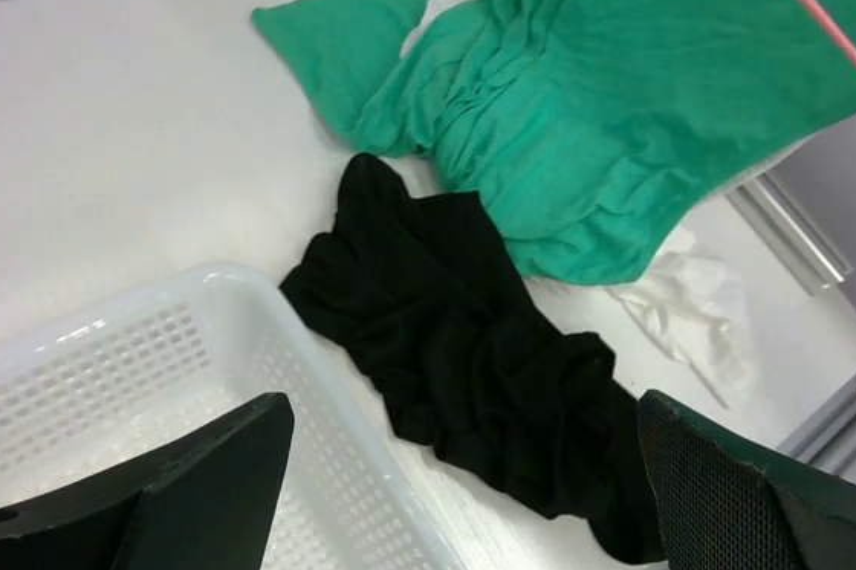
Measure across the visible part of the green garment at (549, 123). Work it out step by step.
Real size ≈ 40.2 cm
Edge pixels: (327, 123), (832, 123)
Size in the image = 832 − 327 = 505 px
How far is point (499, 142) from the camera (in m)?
0.527
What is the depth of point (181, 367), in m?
0.413
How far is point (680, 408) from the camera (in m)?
0.127
